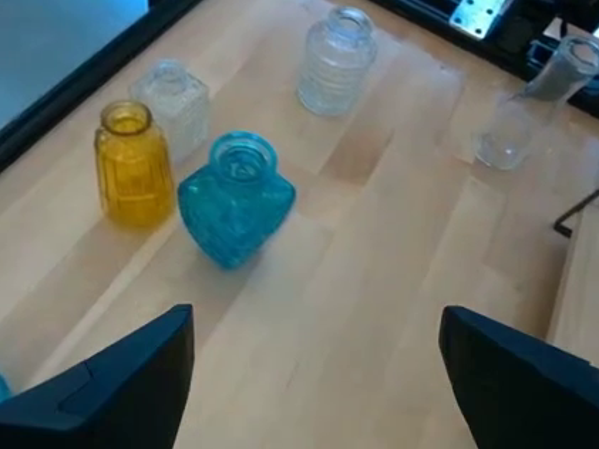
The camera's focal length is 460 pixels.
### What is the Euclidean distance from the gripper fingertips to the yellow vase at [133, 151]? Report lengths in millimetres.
276 mm.

